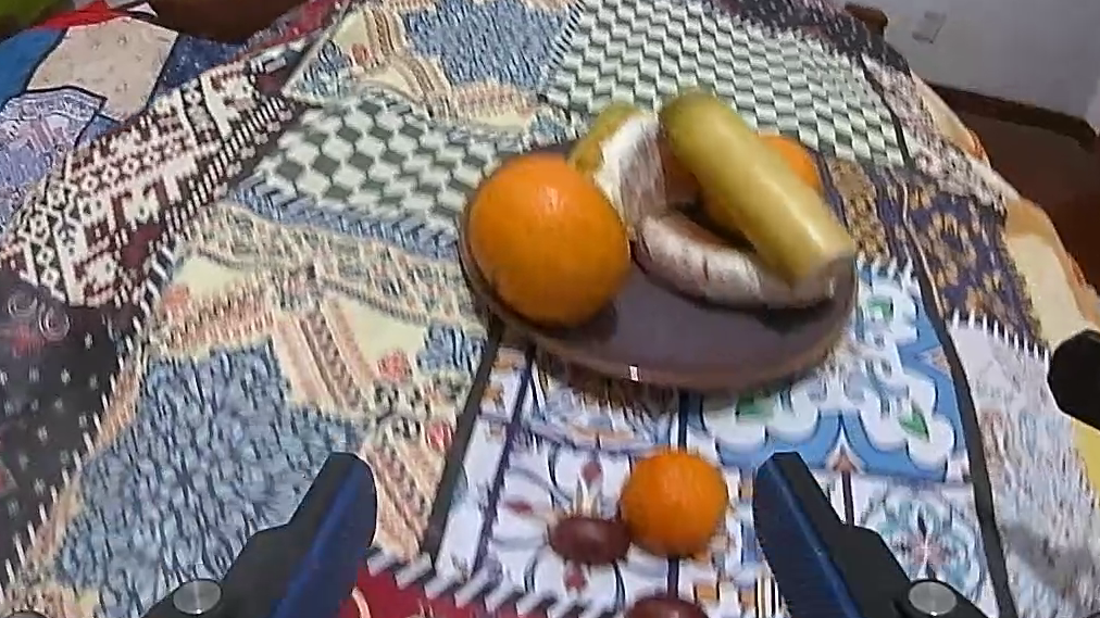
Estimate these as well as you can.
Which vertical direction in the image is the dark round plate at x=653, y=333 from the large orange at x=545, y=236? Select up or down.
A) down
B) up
A
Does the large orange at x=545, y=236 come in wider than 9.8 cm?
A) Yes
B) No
B
